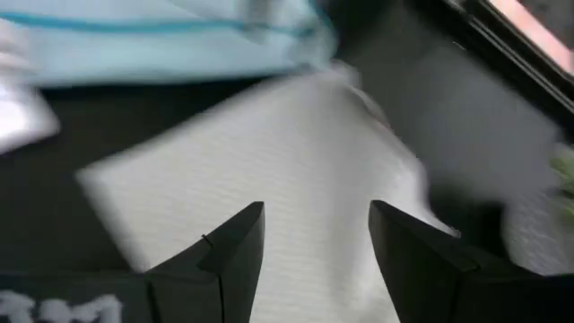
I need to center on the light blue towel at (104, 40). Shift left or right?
The answer is left.
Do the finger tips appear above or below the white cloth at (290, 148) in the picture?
In the picture, the finger tips are below the white cloth at (290, 148).
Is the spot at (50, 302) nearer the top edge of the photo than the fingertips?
No.
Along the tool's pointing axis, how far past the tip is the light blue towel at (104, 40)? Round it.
Roughly 3 inches ahead of the tips.
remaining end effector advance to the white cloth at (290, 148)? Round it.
4 inches.
